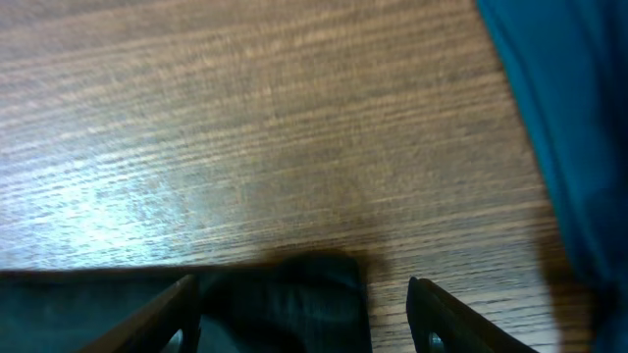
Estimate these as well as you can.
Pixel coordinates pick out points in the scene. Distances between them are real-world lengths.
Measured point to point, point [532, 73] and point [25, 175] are 7.5 inches apart.
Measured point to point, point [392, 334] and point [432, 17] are 4.5 inches apart.
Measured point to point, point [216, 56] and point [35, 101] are 3.0 inches apart.
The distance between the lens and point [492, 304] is 4.3 inches.
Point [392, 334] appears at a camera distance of 4.4 inches.
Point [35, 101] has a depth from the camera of 4.9 inches.
